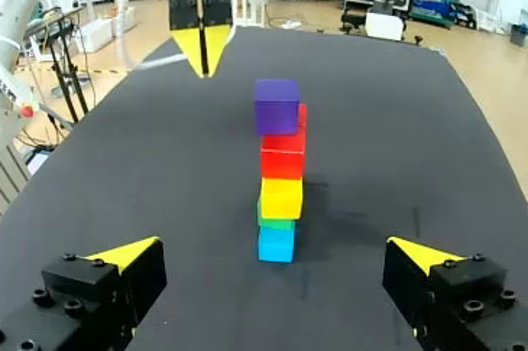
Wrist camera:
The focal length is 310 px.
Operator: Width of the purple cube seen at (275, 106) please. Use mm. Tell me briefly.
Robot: The span of the purple cube seen at (275, 106) from edge to edge is 29 mm.
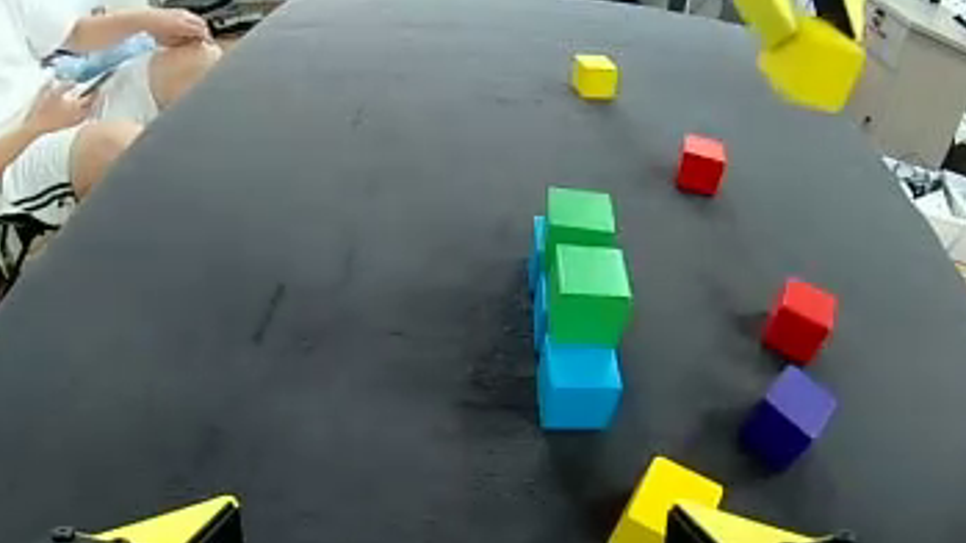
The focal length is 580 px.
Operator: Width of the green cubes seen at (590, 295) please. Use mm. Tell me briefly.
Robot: The span of the green cubes seen at (590, 295) from edge to edge is 32 mm.
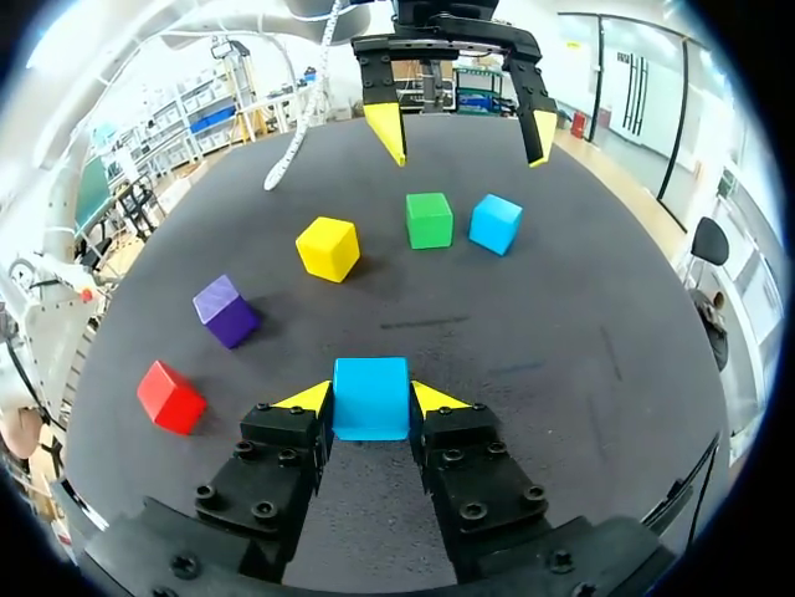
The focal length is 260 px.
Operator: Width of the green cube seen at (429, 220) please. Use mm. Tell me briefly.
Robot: The span of the green cube seen at (429, 220) from edge to edge is 34 mm.
